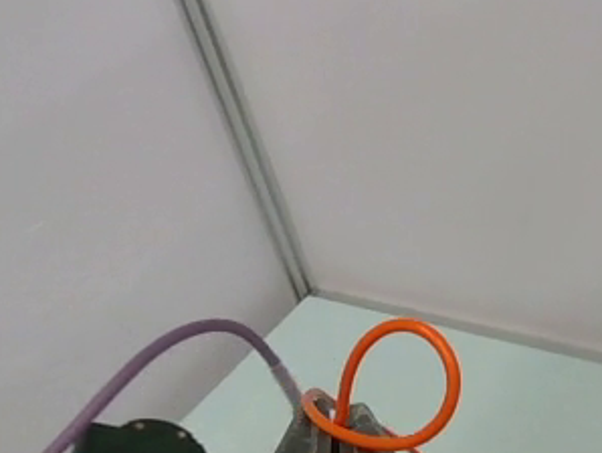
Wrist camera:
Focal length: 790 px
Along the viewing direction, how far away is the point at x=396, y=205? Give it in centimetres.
102.9 centimetres.
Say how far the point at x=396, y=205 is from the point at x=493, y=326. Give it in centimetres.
20.3 centimetres.
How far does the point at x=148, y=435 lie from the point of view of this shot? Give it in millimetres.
392 millimetres.
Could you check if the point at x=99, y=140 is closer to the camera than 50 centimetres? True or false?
False.
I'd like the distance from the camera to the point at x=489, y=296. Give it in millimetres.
1004 millimetres.
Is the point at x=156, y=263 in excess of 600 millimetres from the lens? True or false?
True.
